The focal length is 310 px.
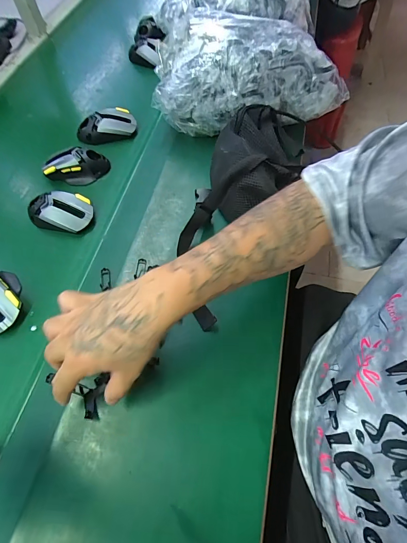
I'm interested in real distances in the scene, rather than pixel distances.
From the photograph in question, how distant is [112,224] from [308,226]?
1.041 ft

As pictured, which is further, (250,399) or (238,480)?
(250,399)

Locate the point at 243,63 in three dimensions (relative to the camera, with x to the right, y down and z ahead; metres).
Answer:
(0.065, -0.336, 0.498)

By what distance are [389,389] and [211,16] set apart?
0.603m

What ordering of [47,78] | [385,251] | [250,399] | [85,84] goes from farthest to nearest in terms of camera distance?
[47,78] → [85,84] → [250,399] → [385,251]

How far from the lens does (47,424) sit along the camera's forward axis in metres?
0.372

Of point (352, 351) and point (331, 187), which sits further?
point (352, 351)

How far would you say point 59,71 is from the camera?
0.784 meters

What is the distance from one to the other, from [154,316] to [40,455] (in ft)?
0.764

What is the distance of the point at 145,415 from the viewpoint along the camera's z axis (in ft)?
1.221

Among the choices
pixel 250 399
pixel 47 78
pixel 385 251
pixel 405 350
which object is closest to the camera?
pixel 405 350

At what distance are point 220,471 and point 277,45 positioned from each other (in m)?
0.613

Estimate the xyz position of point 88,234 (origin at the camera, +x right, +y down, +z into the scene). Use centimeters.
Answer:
(-18.9, -6.1, 50.5)

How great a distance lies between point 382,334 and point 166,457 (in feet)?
0.879

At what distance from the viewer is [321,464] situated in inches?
13.92

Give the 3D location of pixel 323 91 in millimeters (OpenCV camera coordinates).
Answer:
(205, -307, 527)

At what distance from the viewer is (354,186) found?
30.1cm

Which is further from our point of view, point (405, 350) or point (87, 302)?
point (87, 302)

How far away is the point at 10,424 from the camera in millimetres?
356

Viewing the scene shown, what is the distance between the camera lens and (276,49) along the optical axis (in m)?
0.493

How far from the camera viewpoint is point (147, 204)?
526mm

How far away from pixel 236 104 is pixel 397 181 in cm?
35.9

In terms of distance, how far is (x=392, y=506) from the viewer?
26.1 centimetres
